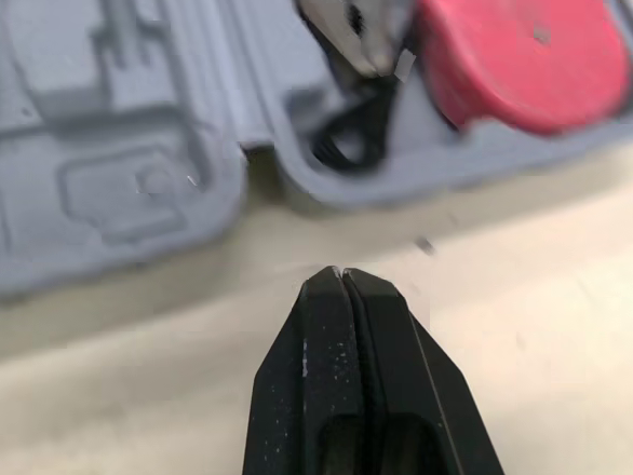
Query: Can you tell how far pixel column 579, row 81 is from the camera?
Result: 11.7 cm
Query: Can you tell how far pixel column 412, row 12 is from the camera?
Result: 12.1 cm
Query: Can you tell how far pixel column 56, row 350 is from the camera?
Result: 9.3 cm
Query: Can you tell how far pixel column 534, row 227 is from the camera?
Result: 12.8 cm
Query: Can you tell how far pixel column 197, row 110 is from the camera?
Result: 10.6 cm
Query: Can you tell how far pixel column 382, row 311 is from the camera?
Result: 7.3 cm
